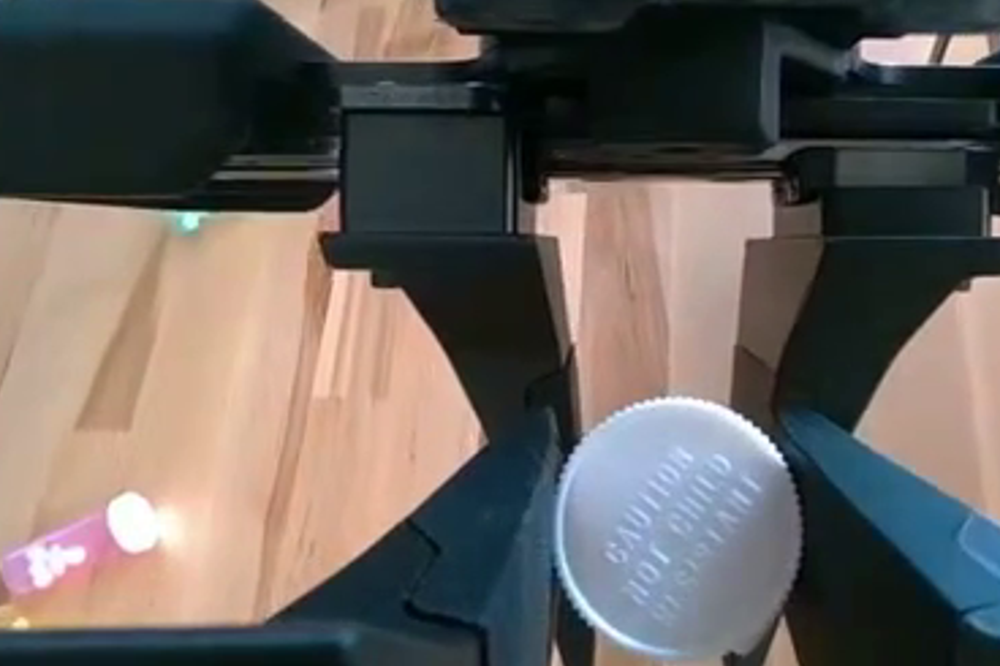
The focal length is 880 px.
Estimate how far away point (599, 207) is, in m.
0.453
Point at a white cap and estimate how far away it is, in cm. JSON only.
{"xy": [680, 523], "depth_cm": 8.9}
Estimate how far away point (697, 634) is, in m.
0.087
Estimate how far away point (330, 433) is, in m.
0.421
